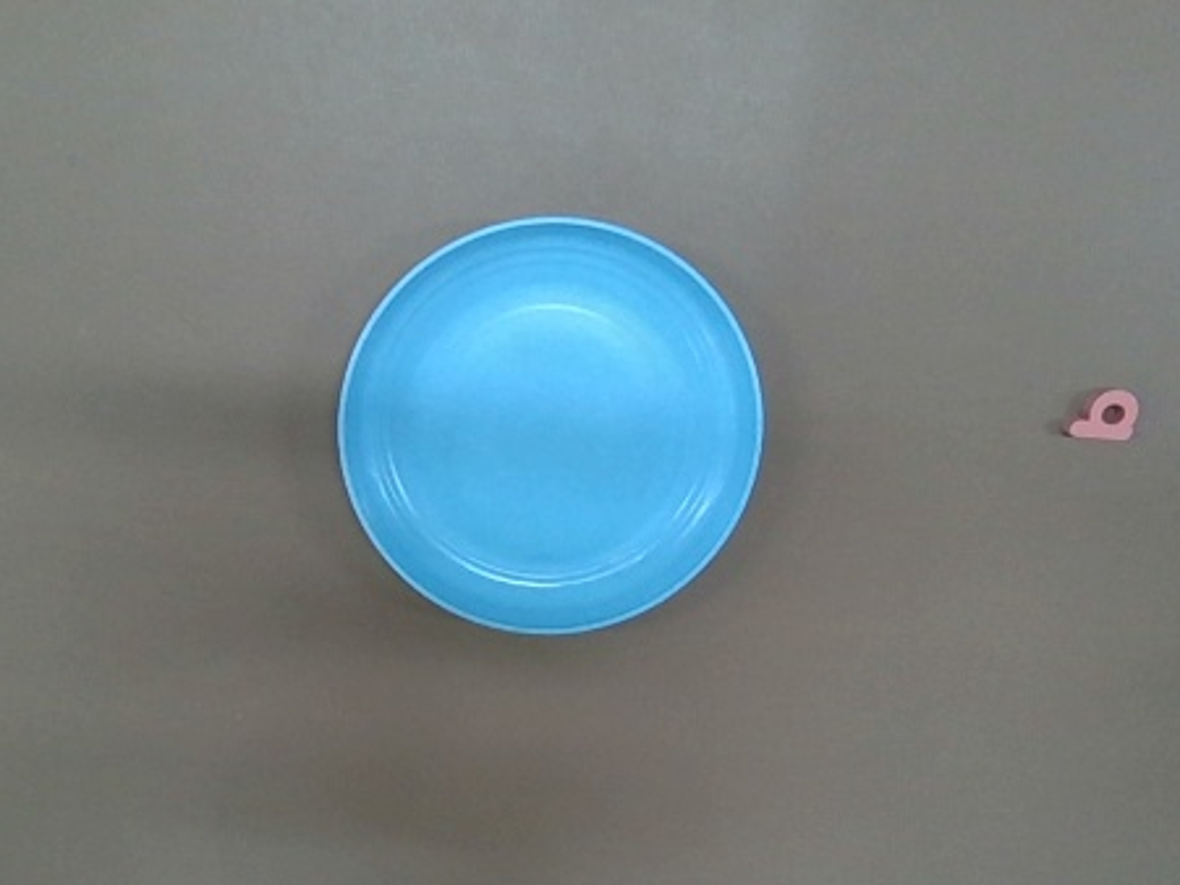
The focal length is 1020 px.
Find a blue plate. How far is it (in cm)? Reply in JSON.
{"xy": [550, 425], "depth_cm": 49.0}
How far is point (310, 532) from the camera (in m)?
0.509
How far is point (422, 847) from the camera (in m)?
0.569
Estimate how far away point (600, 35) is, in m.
0.441
